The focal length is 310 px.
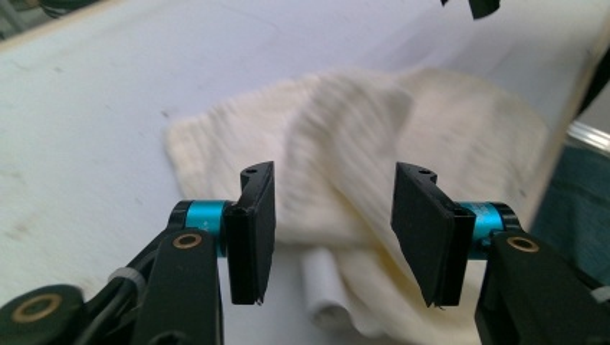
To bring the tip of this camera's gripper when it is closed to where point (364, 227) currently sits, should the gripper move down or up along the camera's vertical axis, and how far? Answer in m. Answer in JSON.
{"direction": "down", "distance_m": 0.025}

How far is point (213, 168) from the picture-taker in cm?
22.3

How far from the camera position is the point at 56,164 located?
0.235 metres

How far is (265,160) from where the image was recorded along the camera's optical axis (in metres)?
0.219

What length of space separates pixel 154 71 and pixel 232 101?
0.103m

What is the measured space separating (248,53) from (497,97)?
0.779 feet

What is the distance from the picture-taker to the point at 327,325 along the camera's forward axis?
6.04 inches

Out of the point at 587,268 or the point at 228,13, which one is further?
the point at 228,13

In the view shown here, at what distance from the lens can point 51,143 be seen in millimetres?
250

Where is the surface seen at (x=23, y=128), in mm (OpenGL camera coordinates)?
(-239, 37, -263)

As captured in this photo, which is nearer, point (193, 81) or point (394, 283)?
point (394, 283)

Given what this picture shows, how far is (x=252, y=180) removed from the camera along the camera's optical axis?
9.0 cm

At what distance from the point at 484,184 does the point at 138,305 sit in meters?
0.210

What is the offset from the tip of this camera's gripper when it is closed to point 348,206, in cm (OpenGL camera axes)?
(1.6, -1.4, -7.3)

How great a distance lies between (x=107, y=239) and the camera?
0.191 m

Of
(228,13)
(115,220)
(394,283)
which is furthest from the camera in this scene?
(228,13)

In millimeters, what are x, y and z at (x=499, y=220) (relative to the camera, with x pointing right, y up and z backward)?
(47, -12, -74)

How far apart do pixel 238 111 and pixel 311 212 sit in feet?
0.400

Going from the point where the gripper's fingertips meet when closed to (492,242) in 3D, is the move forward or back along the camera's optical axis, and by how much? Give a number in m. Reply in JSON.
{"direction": "back", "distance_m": 0.046}

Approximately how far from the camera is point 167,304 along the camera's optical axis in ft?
0.165

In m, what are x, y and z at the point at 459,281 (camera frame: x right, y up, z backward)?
(0.037, -0.026, -0.073)

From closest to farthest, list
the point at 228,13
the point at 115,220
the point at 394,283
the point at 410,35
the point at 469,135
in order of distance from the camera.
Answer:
the point at 394,283, the point at 115,220, the point at 469,135, the point at 410,35, the point at 228,13

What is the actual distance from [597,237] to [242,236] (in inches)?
12.96

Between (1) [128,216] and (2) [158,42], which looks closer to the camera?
(1) [128,216]

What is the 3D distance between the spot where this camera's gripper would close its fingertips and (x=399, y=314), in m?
0.075

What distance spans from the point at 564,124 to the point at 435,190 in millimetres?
234

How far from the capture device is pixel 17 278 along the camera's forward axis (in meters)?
0.177
